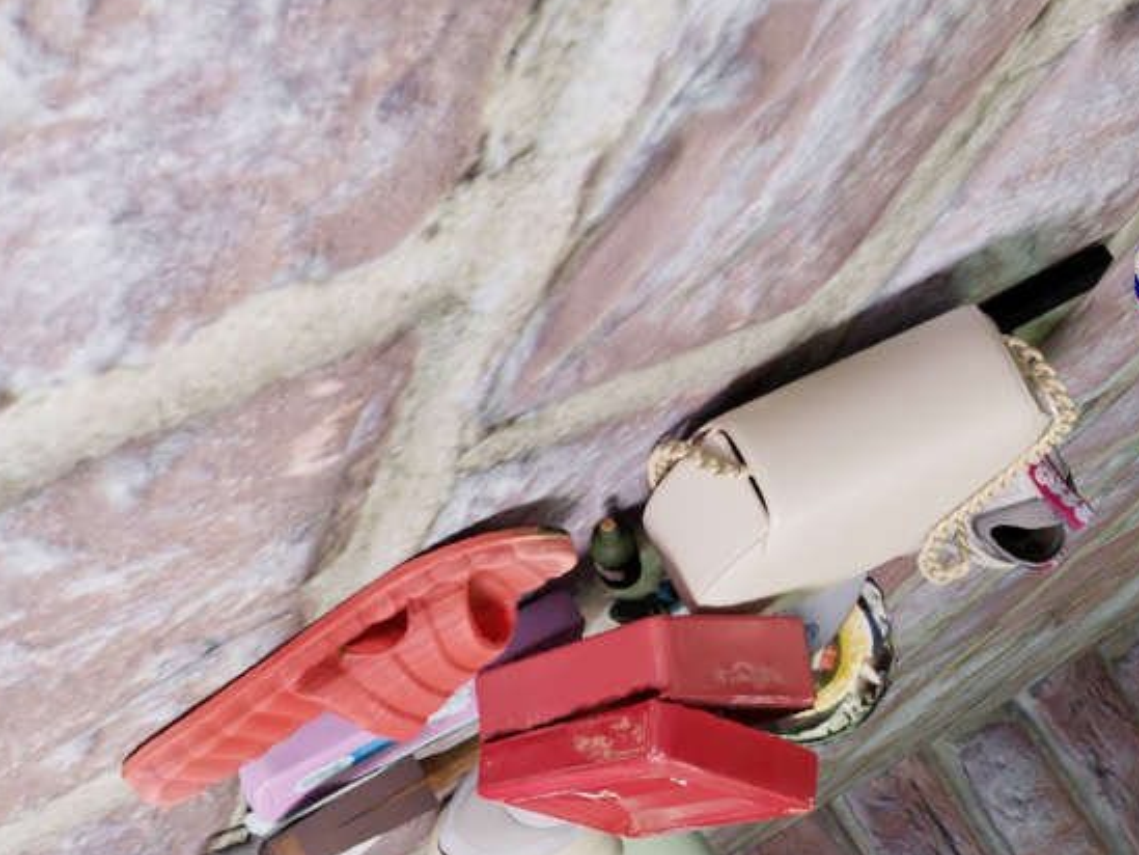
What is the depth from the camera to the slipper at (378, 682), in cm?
92.7
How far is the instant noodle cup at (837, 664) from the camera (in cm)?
132.4
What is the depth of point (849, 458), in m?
0.951
